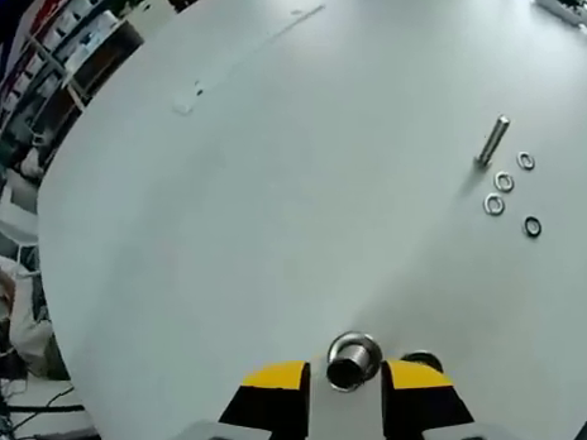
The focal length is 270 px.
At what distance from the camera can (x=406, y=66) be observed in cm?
25.2

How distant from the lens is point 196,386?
0.660 feet

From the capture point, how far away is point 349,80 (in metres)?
0.265

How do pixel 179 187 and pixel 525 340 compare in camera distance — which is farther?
pixel 179 187

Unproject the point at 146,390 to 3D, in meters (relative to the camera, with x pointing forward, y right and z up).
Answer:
(0.217, -0.172, -0.175)

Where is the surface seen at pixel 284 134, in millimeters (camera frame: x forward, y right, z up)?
(261, -12, 86)

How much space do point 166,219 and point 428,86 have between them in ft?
1.033

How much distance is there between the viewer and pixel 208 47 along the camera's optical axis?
1.346 feet

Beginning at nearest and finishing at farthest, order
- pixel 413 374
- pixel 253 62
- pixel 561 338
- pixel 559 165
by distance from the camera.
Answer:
pixel 413 374, pixel 561 338, pixel 559 165, pixel 253 62

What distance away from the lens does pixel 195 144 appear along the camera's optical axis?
0.302m

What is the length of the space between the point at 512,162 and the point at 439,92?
0.105m

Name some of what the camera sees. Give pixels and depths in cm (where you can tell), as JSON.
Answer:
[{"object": "white round table", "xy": [297, 163], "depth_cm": 24.3}, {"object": "short threaded steel stud", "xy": [354, 357]}]

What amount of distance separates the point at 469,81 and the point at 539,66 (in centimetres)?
14.9

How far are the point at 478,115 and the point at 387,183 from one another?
0.417 feet

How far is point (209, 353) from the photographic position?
20.8cm

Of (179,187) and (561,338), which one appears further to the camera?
(179,187)

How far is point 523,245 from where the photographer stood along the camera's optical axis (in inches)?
6.01

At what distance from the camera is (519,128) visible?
186mm
